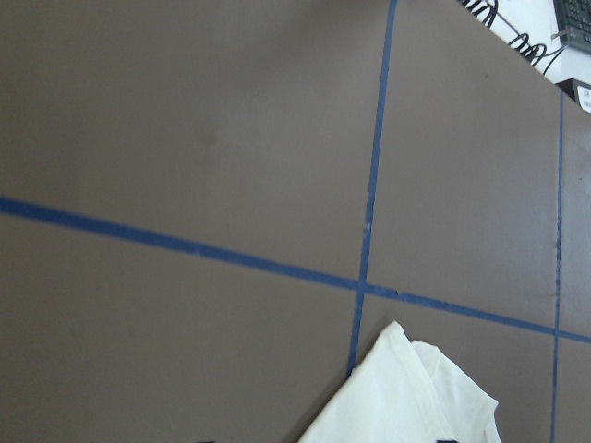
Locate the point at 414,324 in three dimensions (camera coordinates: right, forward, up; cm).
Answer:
(12.0, 43.6, -10.2)

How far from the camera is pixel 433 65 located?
0.508m

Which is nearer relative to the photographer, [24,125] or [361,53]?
[24,125]

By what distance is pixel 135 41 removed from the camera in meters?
0.305

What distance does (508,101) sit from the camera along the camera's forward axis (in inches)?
23.67

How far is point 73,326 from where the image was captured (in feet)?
0.860

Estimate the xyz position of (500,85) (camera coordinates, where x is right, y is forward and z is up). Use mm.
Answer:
(284, 594, 192)

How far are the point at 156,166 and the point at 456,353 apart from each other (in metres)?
0.372

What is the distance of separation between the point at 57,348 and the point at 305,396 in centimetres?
19.2

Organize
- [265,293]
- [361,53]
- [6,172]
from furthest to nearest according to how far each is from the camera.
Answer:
1. [361,53]
2. [265,293]
3. [6,172]

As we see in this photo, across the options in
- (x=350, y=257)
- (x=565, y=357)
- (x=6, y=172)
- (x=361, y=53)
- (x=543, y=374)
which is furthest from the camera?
(x=565, y=357)

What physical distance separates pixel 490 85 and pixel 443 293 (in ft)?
0.996

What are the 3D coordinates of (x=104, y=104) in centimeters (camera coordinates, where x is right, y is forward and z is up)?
(-12.8, 28.8, 8.0)

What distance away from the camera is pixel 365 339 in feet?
1.311

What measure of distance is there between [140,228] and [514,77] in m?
0.577

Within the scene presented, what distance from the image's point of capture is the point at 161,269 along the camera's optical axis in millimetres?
298

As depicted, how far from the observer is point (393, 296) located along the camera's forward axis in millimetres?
425

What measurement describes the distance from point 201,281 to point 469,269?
1.092 ft

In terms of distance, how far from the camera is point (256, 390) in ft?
1.083

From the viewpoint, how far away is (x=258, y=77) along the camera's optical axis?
0.362 m

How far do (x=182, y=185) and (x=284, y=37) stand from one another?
172 mm

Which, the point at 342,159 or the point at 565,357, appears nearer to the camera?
the point at 342,159

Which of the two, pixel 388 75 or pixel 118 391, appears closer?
pixel 118 391
